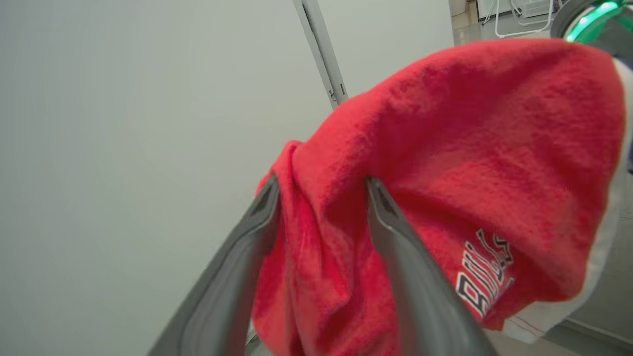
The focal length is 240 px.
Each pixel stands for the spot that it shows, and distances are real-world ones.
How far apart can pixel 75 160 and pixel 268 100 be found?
0.38 meters

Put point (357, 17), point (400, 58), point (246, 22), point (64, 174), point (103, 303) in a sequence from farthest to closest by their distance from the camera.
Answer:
1. point (400, 58)
2. point (357, 17)
3. point (246, 22)
4. point (103, 303)
5. point (64, 174)

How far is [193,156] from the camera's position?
488 mm

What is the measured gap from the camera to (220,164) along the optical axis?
20.78 inches

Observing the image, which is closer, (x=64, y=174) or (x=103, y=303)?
(x=64, y=174)

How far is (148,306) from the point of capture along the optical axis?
456 millimetres

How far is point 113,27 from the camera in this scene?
1.211 feet

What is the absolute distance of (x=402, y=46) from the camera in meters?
0.93

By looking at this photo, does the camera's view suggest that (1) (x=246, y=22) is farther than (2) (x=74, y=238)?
Yes

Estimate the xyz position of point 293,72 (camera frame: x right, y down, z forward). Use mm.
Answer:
(-64, -260, 633)

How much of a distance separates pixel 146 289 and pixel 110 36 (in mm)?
458

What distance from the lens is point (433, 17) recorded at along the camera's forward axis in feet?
3.44

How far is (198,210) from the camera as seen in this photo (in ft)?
1.66

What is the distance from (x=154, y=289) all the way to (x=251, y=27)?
0.59m

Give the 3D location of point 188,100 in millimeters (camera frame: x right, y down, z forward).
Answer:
(-255, -139, 467)

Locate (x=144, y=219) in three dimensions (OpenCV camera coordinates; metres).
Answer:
(-0.326, 0.093, 0.439)

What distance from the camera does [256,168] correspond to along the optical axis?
59.0 centimetres

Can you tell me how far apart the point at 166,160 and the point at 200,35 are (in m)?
0.26

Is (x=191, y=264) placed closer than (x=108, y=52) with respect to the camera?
No

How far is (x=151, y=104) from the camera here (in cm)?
42.4

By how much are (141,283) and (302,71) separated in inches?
23.92

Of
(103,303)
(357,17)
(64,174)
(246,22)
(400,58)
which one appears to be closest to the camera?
(64,174)

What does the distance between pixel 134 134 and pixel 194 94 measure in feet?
0.44
